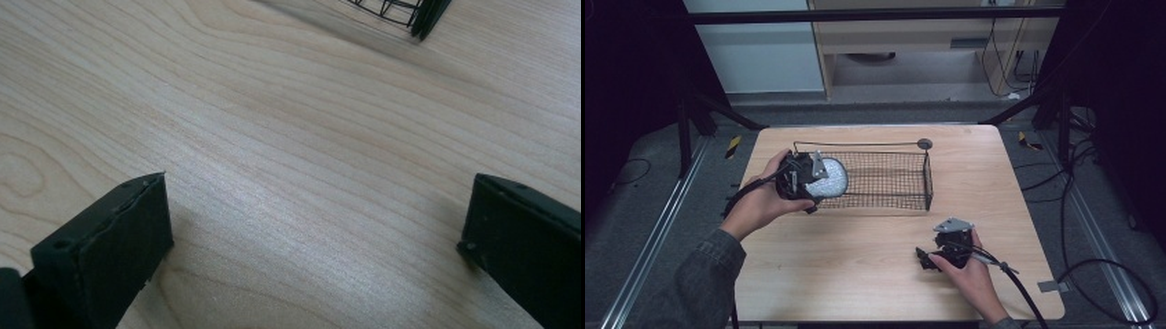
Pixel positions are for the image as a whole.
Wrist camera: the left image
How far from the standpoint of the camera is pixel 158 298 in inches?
3.49

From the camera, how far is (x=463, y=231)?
3.54 inches

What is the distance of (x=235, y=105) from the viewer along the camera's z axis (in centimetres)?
11.9

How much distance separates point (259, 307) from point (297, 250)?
20 millimetres

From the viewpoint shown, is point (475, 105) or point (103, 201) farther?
point (475, 105)

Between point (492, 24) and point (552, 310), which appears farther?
point (492, 24)

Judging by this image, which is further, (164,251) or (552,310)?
(164,251)

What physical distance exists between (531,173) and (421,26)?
0.244ft

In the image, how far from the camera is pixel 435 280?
92 millimetres

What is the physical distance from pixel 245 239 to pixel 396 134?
0.067m

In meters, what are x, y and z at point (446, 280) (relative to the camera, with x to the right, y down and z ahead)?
(0.047, 0.035, 0.092)

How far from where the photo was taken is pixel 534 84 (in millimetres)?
126

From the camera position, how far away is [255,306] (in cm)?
8.8

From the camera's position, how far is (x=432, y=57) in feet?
0.433

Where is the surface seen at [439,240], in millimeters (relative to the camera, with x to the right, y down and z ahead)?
(48, 24, 97)

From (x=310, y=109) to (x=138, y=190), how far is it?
0.232 feet

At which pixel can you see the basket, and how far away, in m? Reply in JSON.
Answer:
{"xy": [406, 11], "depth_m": 0.144}

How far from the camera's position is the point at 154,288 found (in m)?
0.090
